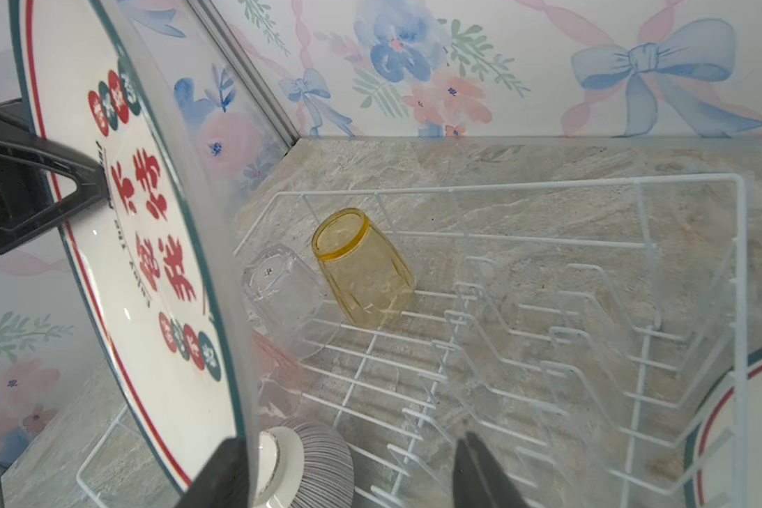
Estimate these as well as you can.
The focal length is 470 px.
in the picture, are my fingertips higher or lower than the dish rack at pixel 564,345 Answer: In the picture, the fingertips appear lower than the dish rack at pixel 564,345.
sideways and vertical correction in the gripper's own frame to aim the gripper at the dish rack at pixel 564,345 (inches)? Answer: The sideways and vertical offset from the gripper's axis to the dish rack at pixel 564,345 is 7.1 in right and 7.4 in down.
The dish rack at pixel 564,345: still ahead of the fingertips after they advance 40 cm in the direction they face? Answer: no
